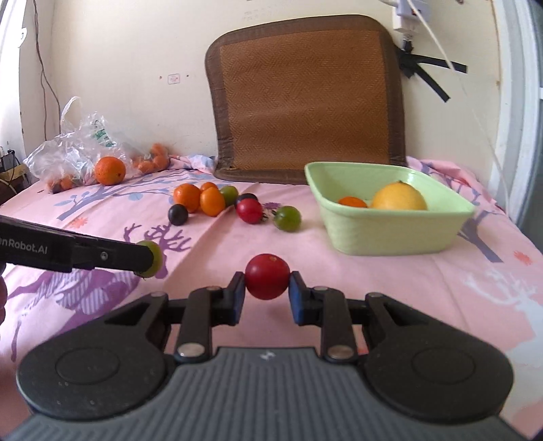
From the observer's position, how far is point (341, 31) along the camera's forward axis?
37.0 centimetres

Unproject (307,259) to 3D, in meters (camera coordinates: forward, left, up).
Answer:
(0.228, -0.039, -0.038)

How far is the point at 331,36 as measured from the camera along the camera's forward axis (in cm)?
38.1

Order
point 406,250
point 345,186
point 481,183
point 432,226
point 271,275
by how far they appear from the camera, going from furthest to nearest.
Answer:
point 481,183 > point 345,186 > point 406,250 > point 432,226 > point 271,275

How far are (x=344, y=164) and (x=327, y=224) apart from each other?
5.76 inches

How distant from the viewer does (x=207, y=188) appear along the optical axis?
0.333 meters

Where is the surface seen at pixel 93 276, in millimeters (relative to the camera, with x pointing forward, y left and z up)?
(199, 166, -57)

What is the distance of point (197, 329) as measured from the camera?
6.8cm

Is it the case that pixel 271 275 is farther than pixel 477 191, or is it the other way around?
pixel 477 191

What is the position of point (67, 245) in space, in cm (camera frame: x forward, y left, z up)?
(10.2, 10.2, -1.4)

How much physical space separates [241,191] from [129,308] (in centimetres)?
33.3

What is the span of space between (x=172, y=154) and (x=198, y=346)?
2.008ft

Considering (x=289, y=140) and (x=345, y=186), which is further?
(x=289, y=140)

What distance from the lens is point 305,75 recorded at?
430 mm

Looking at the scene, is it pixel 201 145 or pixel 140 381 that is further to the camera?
pixel 201 145

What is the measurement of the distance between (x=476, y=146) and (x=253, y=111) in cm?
50.6

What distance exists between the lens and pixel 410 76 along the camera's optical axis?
382 mm

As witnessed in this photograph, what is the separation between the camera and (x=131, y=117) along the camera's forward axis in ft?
1.889

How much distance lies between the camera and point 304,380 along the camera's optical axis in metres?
0.045

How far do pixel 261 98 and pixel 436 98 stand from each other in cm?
37.0

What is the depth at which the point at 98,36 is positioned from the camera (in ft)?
1.564

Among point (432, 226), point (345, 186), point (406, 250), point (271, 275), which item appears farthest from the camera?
point (345, 186)

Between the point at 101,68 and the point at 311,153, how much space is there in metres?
0.641
